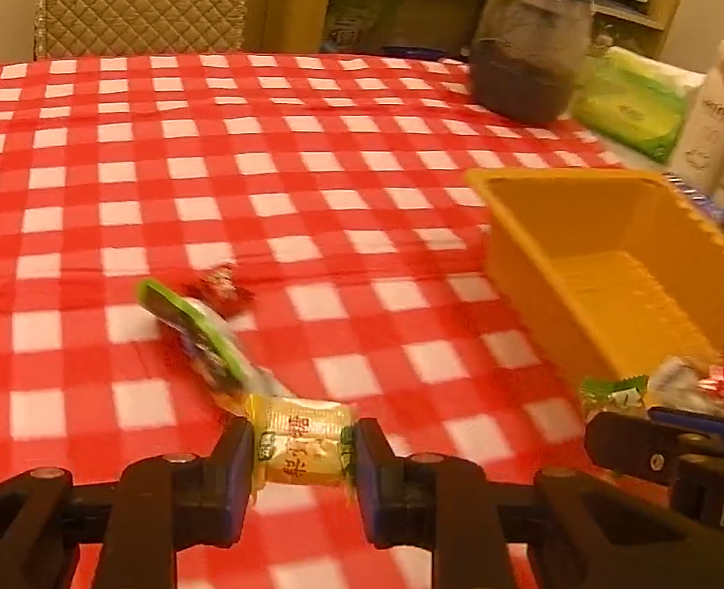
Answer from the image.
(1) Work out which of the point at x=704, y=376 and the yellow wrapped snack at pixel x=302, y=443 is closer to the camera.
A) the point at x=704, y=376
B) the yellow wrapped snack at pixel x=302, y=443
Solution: B)
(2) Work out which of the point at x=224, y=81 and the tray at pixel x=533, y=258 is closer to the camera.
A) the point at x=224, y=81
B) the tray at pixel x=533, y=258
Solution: B)
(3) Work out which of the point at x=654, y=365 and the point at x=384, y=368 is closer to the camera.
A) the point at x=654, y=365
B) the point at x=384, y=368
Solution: B)
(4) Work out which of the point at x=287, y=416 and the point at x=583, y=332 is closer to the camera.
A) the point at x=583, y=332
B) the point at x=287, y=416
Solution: B)
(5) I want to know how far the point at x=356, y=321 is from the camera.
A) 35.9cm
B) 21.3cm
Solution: A)
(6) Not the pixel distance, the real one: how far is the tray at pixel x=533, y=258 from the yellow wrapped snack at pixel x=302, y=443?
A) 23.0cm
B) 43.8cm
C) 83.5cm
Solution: A)
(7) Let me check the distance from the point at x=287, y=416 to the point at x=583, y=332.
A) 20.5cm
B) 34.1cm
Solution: A)
